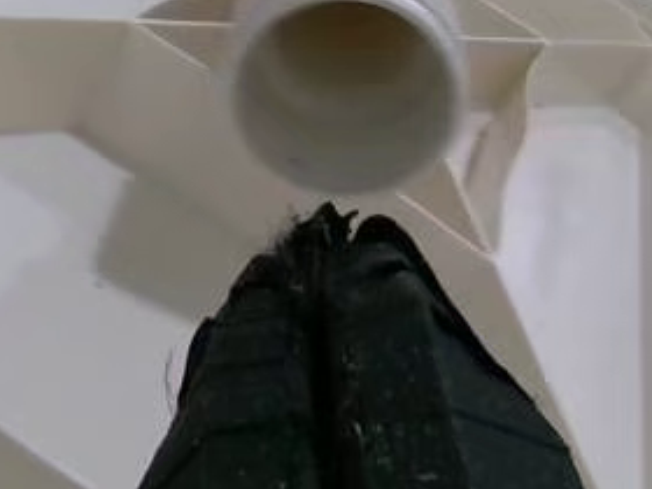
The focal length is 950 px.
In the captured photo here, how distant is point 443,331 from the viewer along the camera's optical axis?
0.249ft

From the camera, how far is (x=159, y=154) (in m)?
0.186

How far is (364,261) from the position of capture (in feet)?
0.301

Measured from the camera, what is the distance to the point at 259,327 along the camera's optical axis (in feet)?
0.277

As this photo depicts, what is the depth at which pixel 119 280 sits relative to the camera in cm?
16.4

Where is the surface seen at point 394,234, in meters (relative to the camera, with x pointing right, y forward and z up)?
(0.007, 0.101, 0.001)

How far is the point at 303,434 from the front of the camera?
0.068 metres

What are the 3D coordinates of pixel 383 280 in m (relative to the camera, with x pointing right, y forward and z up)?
(0.005, 0.085, -0.003)

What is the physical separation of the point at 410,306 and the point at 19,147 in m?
0.118

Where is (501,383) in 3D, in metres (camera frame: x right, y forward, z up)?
(0.013, 0.075, -0.011)

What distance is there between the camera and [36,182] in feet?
0.558

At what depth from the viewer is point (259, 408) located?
0.234ft

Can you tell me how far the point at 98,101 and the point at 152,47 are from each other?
0.016 metres

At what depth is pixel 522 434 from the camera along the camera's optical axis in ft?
0.229
